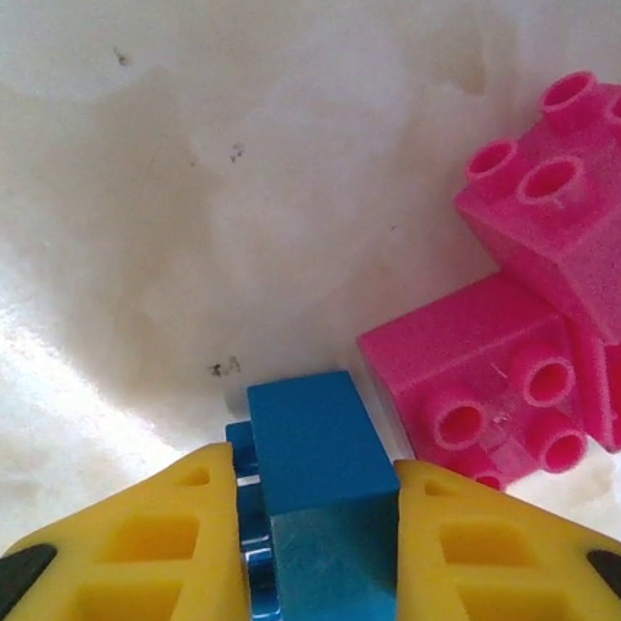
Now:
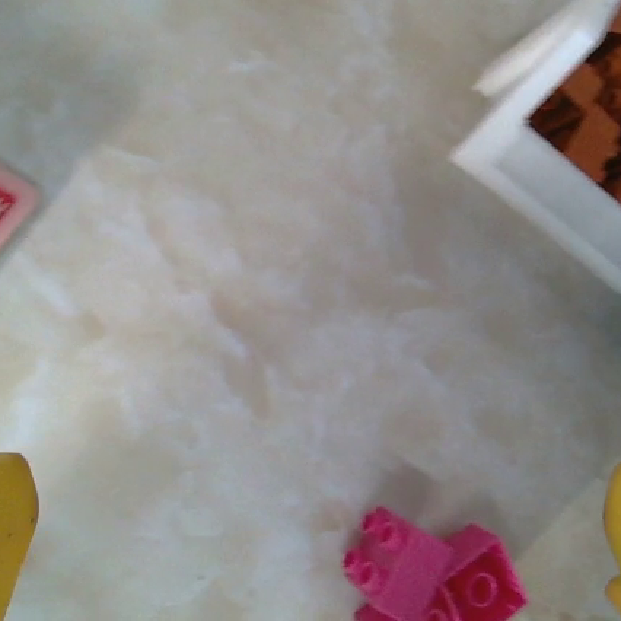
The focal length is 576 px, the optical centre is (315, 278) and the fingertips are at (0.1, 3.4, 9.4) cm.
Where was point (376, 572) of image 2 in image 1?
[575, 172]
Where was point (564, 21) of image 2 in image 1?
out of view
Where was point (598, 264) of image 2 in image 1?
out of view
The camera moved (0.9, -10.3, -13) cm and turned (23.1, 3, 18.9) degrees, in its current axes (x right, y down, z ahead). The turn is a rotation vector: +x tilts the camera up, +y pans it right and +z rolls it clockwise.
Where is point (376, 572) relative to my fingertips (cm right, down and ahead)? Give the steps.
In image 1: (575, 172)
Lens distortion: small
With the camera's turn undone = (575, 172) rotated by (-23.1, -3, -18.9) degrees = (526, 331)
Parallax in y = 331 - 572 = -241 px
Pixels from centre = 331 - 278 = 53 px
Depth = (focal length × move down - pixels from centre × move ahead) / parallax = (576 × (-10.3) - 53 × (-13)) / (-241) = (-5932.8 - (-689)) / (-241) = -5243.8 / (-241) = 21.8 cm
Right of the camera = (x - centre x) × depth / focal length = (376 - 315) × 21.8 / 576 = 2.3 cm
Down from the camera = (y - centre y) × depth / focal length = (572 - 278) × 21.8 / 576 = 11.1 cm
From the fingertips = (right, down, depth) - fingertips = (2.3, 11.1, 21.8) - (0.1, 3.4, 9.4) = (2.2, 7.7, 12.4) cm
Between the fingers? no
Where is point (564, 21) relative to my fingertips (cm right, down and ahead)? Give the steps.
In image 1: out of view, so can't triangulate
Depth ≈ 21.8 cm
Right of the camera ≈ 9.6 cm
Down from the camera ≈ -9.9 cm
From the fingertips = (right, down, depth) - fingertips = (9.6, -9.9, 21.8) - (0.1, 3.4, 9.4) = (9.5, -13.3, 12.4) cm
Between the fingers? no
